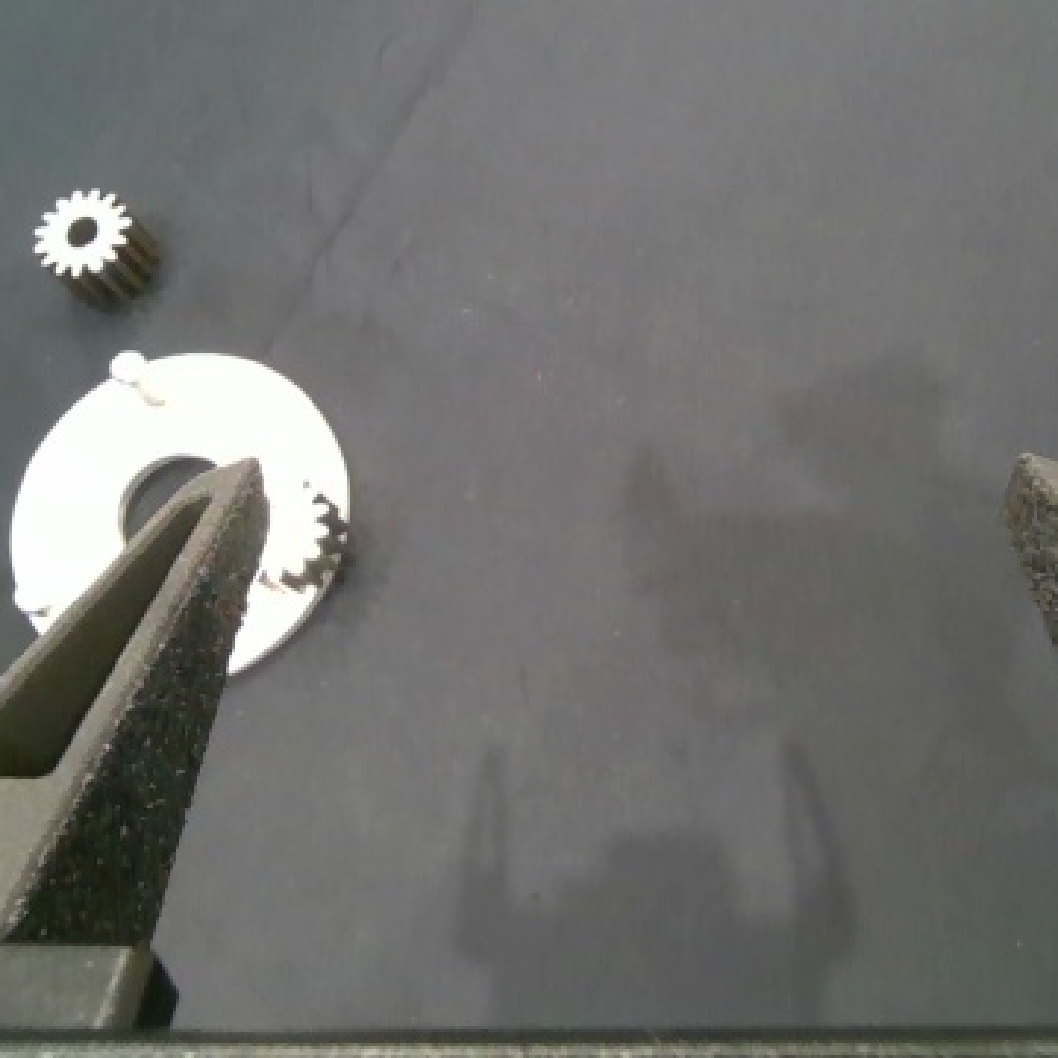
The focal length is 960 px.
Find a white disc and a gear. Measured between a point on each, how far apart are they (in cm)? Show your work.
White disc: pixel (198, 407), depth ≈ 39.4 cm
Gear: pixel (95, 248), depth ≈ 40.4 cm
Difference across the image ≈ 8.4 cm
Depth difference = 40.4 − 39.4 = 1.0 cm
Distance = √(difference across the image² + depth difference²) = √(8.4² + 1.0²) = 8.5 cm
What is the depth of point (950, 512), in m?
0.357
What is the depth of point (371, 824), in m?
0.347
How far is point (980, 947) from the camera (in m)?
0.315
